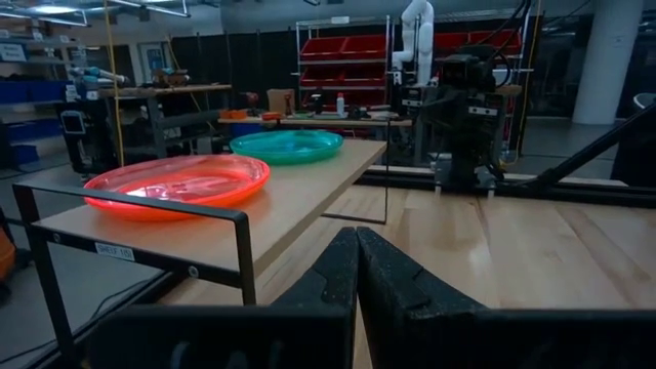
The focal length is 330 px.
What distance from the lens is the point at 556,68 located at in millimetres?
3702

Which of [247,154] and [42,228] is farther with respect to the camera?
[247,154]

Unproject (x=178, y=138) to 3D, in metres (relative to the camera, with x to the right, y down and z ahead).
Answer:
(-1.560, -0.515, 3.405)

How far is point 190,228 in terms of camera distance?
0.757 ft

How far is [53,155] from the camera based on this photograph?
3.662 m

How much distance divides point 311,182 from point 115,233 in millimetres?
184

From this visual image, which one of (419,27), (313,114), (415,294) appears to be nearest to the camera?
(415,294)

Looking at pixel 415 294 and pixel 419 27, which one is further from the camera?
pixel 419 27

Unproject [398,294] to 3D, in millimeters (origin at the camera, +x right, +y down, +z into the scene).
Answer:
(13, 20, 63)

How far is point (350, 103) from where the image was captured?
11.225 feet

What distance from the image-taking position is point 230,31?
401.6 cm

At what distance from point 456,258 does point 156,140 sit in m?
3.404

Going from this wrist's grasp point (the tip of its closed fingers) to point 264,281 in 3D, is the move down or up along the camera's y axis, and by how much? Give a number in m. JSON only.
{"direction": "down", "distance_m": 0.102}

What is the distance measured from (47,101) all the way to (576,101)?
5.748 meters

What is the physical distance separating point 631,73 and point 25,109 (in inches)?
256.08

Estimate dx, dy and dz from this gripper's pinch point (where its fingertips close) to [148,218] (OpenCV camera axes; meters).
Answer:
(-0.143, 0.003, 0.131)

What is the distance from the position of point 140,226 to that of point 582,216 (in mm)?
703

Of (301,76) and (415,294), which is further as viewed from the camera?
(301,76)

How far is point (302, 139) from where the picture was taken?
50.8 cm

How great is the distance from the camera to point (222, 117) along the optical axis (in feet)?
10.362

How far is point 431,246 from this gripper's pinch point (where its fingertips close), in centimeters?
43.1

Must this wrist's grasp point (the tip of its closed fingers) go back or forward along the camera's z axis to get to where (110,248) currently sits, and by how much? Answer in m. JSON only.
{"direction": "forward", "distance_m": 0.102}

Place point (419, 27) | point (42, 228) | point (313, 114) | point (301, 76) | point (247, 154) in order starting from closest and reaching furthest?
point (42, 228) < point (247, 154) < point (419, 27) < point (313, 114) < point (301, 76)

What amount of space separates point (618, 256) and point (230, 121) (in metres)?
3.024

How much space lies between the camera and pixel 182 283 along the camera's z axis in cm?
43.9

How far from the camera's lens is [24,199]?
240 mm

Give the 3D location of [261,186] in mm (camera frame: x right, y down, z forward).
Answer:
(-65, -3, 317)
